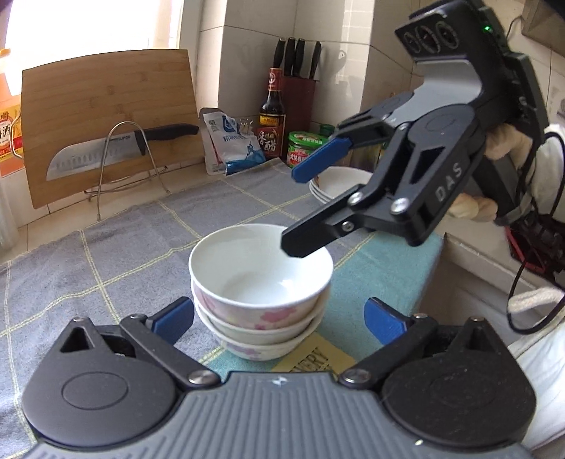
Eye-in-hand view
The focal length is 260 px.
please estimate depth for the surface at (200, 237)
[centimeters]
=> 35.7cm
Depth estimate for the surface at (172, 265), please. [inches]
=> 11.9in
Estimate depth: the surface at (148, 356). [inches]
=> 2.8in
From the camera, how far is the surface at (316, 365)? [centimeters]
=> 21.4cm
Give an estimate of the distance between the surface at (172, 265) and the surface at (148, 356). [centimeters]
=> 24.8cm
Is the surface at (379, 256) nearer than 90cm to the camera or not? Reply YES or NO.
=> YES
